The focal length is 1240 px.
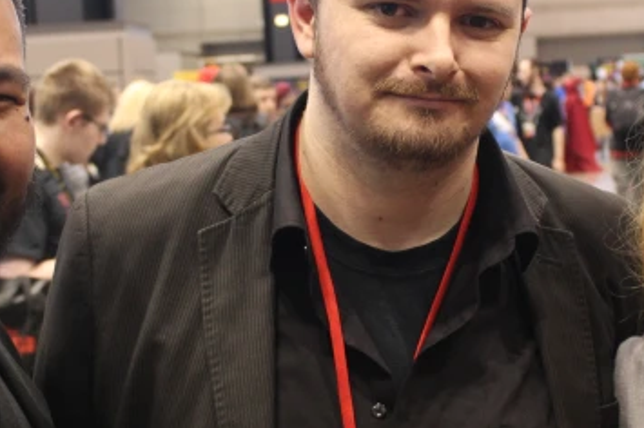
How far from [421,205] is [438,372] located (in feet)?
0.85

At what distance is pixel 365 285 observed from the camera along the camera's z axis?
1954 millimetres

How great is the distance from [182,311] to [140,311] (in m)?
0.08

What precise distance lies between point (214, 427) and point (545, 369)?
0.52 m

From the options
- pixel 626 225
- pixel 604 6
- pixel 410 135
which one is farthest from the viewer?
pixel 604 6

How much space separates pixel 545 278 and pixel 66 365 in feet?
2.61

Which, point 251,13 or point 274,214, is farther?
point 251,13

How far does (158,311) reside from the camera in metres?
1.96

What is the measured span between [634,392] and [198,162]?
81cm

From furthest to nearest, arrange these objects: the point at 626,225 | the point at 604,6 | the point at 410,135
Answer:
the point at 604,6, the point at 626,225, the point at 410,135

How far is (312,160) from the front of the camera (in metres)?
2.02

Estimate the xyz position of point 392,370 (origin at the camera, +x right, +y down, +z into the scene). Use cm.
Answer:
(11, 24, 190)

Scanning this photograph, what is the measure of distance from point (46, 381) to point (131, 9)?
78.8 feet

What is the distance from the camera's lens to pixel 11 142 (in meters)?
1.44

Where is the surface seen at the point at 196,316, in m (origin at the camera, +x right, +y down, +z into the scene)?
(-0.20, 0.16, 1.93)

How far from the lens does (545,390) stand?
197cm

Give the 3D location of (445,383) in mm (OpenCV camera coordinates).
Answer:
(190, 260, 1909)

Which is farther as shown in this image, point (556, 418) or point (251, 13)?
point (251, 13)

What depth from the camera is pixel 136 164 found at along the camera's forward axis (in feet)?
14.7

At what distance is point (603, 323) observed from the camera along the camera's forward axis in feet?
6.79

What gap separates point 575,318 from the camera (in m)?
2.02

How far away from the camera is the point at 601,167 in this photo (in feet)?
51.4
